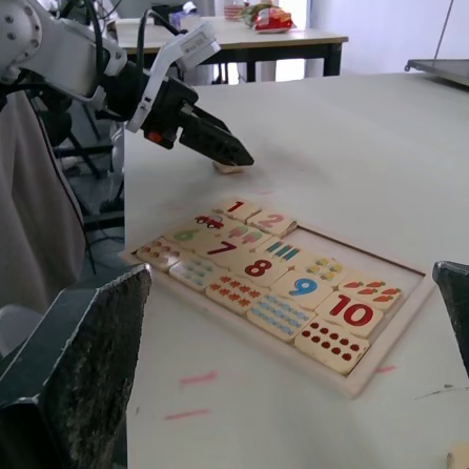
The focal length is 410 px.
Query: Do you know how wide the tile at pixel (327, 342) is? [inches]
Result: The physical width of the tile at pixel (327, 342) comes out to 1.4 in.
Query: How far off is the puzzle board at pixel (327, 304) from whoever took this picture? [inches]
Result: Looking through the camera, the puzzle board at pixel (327, 304) is about 10.1 in away.
Query: depth of the tile at pixel (327, 342)
[inches]
Result: Looking through the camera, the tile at pixel (327, 342) is about 9.0 in away.
